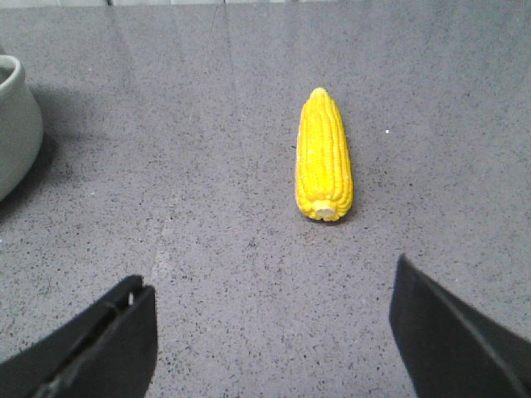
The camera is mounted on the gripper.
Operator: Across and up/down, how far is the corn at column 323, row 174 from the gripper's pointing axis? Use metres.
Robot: Right 0.049m and down 0.042m.
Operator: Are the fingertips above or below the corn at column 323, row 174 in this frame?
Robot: Below.
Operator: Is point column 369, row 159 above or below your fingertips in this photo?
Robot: Above.
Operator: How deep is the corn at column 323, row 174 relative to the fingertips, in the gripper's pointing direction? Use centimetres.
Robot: 24.1cm.
